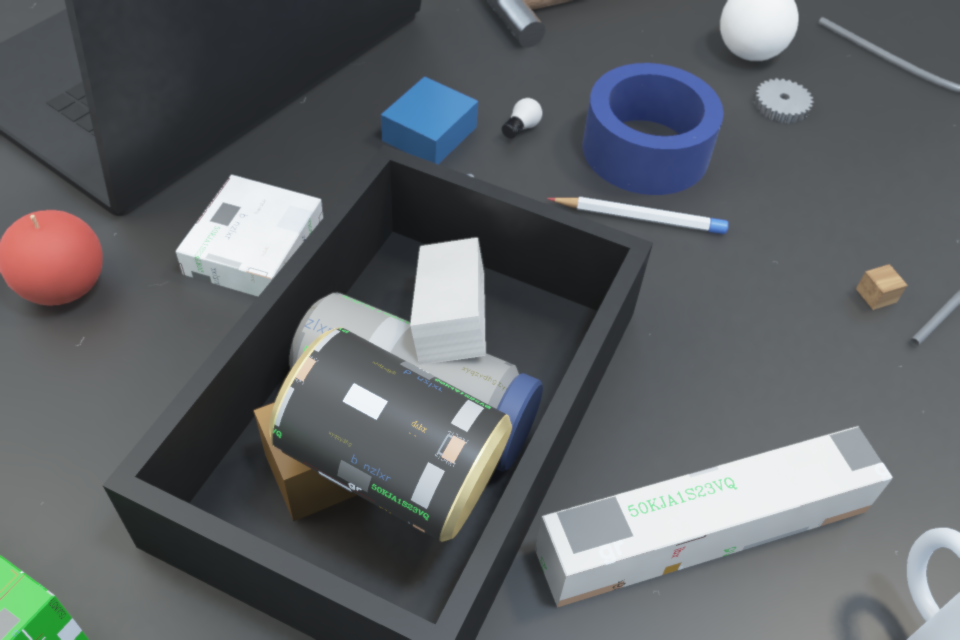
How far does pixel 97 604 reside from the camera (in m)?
0.53

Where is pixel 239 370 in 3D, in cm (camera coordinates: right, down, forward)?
(-14.3, 3.0, 56.6)

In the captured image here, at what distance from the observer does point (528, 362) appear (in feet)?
2.12

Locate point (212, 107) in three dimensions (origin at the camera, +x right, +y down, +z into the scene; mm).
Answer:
(-201, -160, 716)

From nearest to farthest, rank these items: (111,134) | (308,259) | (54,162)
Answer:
(308,259)
(111,134)
(54,162)

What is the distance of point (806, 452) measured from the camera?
0.56 meters

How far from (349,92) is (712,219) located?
1.068ft

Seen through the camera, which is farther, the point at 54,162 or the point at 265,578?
the point at 54,162

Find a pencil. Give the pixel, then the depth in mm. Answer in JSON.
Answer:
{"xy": [645, 214], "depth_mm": 731}

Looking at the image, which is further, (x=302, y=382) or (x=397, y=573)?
(x=397, y=573)

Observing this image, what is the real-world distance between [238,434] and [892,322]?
463 mm

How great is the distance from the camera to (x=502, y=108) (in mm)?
814

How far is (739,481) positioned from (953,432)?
18.4 centimetres

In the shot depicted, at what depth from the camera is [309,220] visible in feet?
2.27

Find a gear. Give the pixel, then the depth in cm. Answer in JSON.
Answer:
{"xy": [783, 101], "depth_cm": 82.1}

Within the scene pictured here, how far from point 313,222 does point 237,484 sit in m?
0.21

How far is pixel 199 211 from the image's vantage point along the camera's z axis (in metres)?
0.72

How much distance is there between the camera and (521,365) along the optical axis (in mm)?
644

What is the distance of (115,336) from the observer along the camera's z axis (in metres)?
0.65
